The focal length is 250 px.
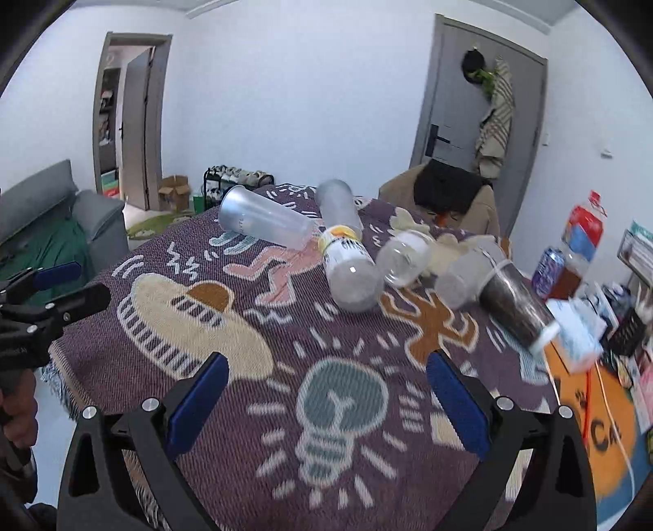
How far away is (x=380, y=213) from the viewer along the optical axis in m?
0.572

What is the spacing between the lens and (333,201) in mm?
478

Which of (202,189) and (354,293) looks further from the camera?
(202,189)

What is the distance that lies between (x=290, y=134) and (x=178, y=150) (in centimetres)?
136.1

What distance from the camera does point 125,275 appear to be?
26.9cm

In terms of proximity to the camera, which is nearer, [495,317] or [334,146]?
[495,317]

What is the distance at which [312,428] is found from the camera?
17.9cm

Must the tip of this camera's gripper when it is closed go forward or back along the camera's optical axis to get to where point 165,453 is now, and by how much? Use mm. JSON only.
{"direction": "back", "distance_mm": 85}

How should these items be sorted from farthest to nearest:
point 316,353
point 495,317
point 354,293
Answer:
point 495,317, point 354,293, point 316,353

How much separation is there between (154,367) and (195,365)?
0.146 ft

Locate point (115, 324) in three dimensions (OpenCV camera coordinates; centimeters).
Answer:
(-24.7, 5.3, 21.4)

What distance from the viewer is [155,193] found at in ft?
7.285

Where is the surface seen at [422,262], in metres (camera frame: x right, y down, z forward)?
(0.139, -0.025, 0.345)

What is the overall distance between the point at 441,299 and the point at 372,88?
169.7 cm

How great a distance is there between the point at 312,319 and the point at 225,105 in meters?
2.292

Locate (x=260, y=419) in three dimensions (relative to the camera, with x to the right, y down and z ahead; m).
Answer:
(-0.054, 0.114, 0.178)

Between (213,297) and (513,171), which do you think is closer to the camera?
(213,297)

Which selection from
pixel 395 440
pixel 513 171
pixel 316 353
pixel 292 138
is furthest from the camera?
pixel 292 138

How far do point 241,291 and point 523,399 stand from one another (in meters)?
0.376

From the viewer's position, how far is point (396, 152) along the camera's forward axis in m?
1.551

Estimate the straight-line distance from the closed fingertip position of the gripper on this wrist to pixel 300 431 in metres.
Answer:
0.099

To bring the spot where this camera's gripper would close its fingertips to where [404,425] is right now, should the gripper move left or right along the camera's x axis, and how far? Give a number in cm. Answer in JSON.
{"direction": "right", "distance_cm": 6.8}

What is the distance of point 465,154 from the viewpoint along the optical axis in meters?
1.374

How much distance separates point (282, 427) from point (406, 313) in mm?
207

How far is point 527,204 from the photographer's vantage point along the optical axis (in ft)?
4.155

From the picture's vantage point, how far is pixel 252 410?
183mm

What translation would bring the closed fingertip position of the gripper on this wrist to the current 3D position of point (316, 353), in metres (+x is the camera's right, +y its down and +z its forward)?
(-0.010, 0.037, 0.115)
